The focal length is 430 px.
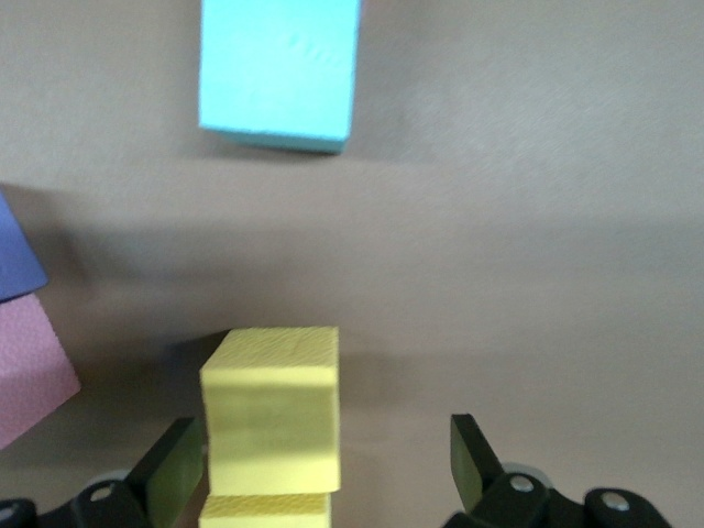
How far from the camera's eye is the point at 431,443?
25.8 centimetres

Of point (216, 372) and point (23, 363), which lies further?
point (23, 363)

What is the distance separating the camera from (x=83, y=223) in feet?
0.744

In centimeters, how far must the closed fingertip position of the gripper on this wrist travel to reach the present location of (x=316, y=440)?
3.2

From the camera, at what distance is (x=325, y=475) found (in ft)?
0.634

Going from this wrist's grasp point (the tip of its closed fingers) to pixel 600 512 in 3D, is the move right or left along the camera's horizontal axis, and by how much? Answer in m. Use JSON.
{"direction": "right", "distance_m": 0.065}

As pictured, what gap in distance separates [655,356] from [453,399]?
0.409ft

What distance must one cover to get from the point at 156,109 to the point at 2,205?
9.6cm

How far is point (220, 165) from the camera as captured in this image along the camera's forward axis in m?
0.224

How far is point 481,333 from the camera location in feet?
0.811

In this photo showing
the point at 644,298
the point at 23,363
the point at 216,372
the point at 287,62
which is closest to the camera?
the point at 287,62

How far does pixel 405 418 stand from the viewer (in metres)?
0.255

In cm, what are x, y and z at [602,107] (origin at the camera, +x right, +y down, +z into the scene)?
(13.4, -8.6, 22.7)

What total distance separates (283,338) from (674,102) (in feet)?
0.808

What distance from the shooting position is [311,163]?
22.6 centimetres

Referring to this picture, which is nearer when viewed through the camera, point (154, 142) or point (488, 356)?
point (154, 142)

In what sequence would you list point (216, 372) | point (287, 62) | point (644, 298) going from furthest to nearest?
point (644, 298), point (216, 372), point (287, 62)

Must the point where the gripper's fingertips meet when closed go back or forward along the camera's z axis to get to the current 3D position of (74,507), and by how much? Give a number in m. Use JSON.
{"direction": "back", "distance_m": 0.066}

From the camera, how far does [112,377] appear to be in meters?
0.241

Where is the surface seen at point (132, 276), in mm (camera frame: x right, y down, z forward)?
(-122, 6, 232)

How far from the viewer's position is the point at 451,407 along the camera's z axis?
255mm

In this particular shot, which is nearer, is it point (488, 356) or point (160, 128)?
point (160, 128)

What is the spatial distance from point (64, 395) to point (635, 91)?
13.68 inches

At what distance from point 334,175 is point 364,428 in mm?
149

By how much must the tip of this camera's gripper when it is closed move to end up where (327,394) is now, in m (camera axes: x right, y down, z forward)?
(-0.001, -0.004, 0.022)

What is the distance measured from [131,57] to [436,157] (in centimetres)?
16.4

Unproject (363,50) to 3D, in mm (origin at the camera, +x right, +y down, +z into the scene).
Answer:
(5, -111, 218)
